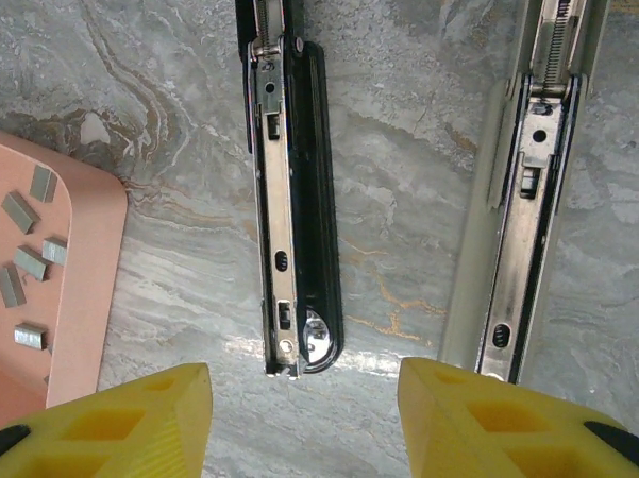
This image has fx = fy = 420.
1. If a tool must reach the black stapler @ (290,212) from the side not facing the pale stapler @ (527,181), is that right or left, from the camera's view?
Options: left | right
left
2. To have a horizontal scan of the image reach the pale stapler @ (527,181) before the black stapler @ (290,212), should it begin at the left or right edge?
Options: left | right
right
